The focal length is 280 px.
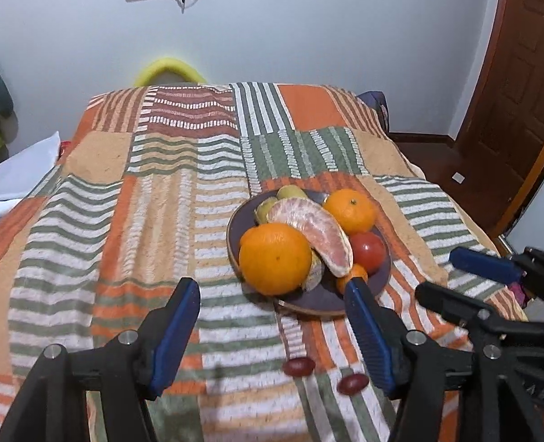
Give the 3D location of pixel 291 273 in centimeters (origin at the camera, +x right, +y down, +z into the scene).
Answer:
(1.6, 4.3, 22.4)

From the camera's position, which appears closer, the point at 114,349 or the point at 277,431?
the point at 114,349

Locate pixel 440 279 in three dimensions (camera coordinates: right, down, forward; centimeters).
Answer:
(20.6, 7.4, 29.1)

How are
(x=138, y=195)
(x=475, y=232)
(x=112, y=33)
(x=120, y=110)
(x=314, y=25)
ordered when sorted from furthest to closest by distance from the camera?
(x=314, y=25) > (x=112, y=33) > (x=120, y=110) > (x=475, y=232) > (x=138, y=195)

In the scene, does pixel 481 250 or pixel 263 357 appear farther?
pixel 481 250

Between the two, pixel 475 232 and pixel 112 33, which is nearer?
pixel 475 232

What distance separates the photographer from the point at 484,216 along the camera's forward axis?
1325 mm

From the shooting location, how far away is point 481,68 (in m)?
1.36

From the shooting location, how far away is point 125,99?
0.47 meters

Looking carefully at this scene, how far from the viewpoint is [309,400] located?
0.20 m

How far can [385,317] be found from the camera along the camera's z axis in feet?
0.28

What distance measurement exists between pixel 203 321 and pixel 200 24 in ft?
4.06

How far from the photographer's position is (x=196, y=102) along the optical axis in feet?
1.71

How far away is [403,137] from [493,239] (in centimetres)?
101.1

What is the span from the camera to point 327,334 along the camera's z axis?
0.812 ft

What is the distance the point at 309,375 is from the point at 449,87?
2141mm

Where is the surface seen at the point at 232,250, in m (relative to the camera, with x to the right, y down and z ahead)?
(-0.040, 0.030, 0.280)

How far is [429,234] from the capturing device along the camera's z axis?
0.35 metres

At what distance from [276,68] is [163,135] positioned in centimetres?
103.1

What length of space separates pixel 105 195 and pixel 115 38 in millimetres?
1051

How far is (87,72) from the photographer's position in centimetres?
94.3

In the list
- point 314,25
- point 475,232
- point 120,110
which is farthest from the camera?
point 314,25

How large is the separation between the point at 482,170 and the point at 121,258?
2.24m
